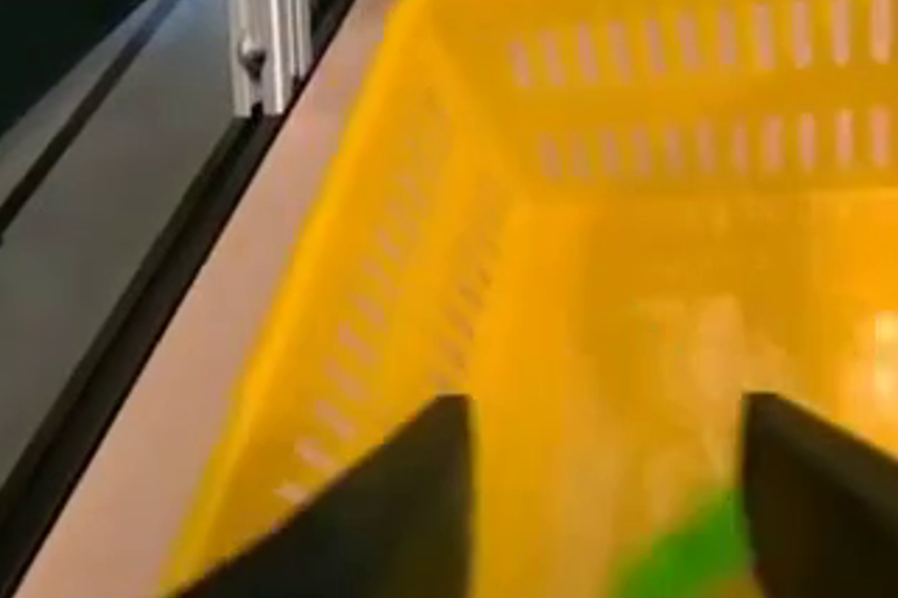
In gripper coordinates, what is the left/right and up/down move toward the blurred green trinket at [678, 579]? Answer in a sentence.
Aligning the claw with the blurred green trinket at [678, 579] in gripper coordinates takes 1.4 centimeters to the right and 4.8 centimeters down.
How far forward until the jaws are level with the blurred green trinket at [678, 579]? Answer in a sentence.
Depth-wise, along the approach, the blurred green trinket at [678, 579] lies in front of the fingers by 3.1 centimeters.
